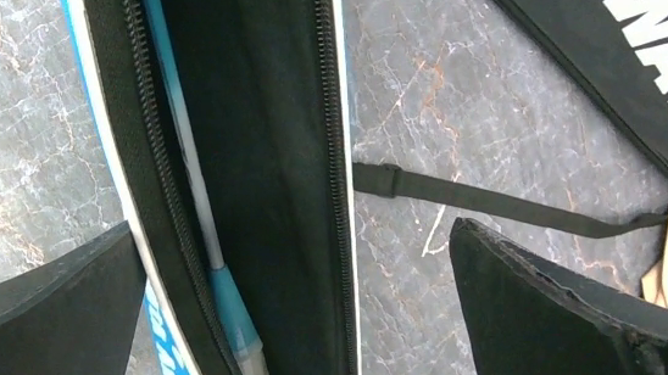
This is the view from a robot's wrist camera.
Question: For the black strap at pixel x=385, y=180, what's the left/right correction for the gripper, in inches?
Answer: 2.3 in to the right

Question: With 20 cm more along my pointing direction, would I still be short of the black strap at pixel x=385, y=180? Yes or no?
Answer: no

